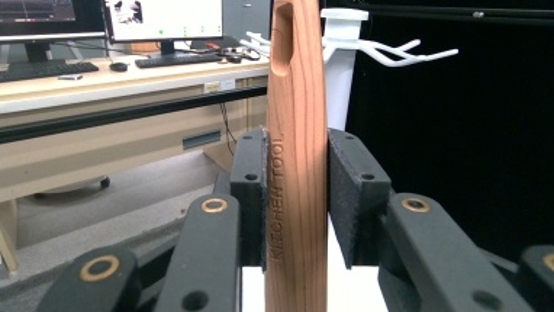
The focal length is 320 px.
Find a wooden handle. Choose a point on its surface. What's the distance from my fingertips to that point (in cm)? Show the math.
Where the fingertips would meet: at (289, 158), depth: about 11.4 cm
Wooden handle: at (295, 274), depth: about 9.8 cm
Forward = object depth - fingertip depth = 9.8 - 11.4 = -1.6 cm
Right of the fingertips: about 0.0 cm
Down from the fingertips: about 3.5 cm
Total distance = sqrt(forward^2 + right^2 + down^2) = sqrt((-1.6)^2 + 0.0^2 + 3.5^2) = 3.8 cm
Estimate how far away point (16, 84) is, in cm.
117.2
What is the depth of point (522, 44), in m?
0.869
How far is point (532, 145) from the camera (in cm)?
90.7
